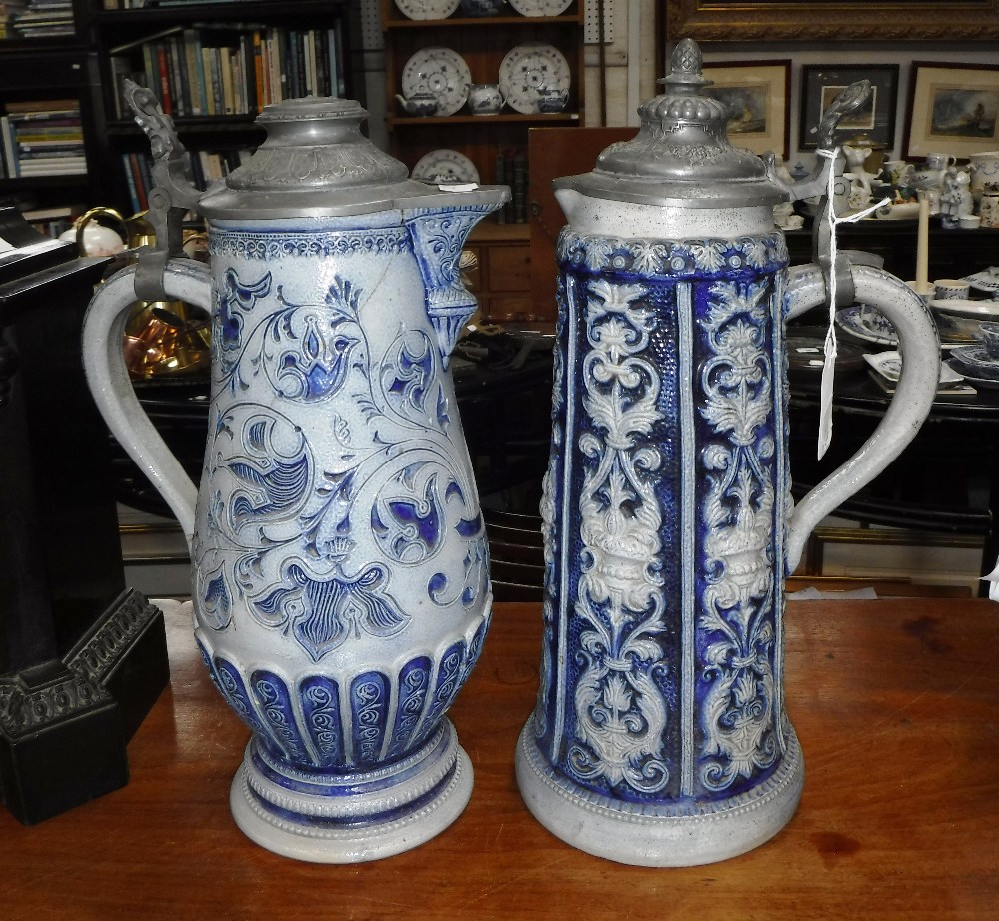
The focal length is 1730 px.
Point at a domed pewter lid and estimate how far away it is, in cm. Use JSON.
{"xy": [314, 168], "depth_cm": 101.7}
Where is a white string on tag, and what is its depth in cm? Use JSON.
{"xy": [832, 303], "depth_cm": 104.3}
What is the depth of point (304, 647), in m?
1.04
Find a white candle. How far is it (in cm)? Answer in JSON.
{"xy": [923, 244], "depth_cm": 225.8}
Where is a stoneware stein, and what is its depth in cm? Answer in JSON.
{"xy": [684, 489], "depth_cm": 102.9}
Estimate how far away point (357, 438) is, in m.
1.02
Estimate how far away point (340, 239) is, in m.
1.01
